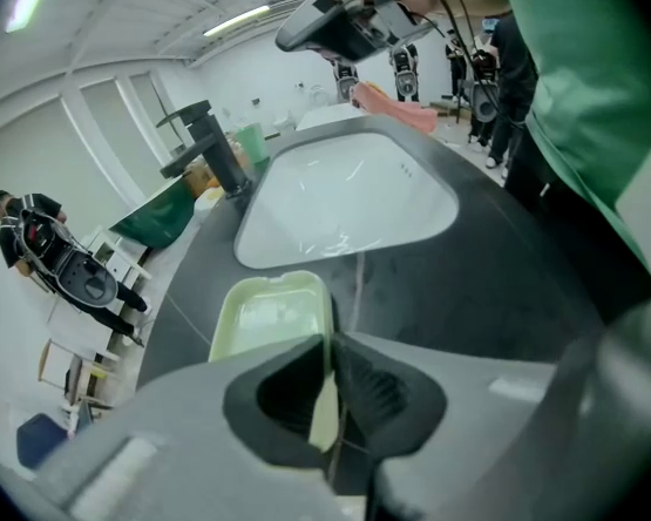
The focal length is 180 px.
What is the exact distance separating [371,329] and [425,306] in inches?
1.72

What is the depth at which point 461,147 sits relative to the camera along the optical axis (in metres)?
1.725

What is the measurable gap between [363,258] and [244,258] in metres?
0.136

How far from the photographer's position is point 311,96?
3.226 meters

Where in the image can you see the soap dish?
(271, 313)

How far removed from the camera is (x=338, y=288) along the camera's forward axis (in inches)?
5.87

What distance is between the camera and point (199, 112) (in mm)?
189

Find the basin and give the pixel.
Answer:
(348,196)

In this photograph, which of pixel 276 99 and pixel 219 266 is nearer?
pixel 219 266

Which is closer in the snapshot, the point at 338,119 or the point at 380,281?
the point at 380,281

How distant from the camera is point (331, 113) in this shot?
171.7cm

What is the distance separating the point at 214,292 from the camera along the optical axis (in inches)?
6.79

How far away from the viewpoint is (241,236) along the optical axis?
9.03 inches

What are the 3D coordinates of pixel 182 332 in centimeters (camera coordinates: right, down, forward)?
(-14.8, 7.8, 14.9)

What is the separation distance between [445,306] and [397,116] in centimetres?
174.8

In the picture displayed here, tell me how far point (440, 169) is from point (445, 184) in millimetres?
43

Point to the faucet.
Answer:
[209, 143]

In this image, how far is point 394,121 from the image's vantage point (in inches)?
17.06

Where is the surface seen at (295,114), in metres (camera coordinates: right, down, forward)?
(-0.741, -3.603, 3.531)
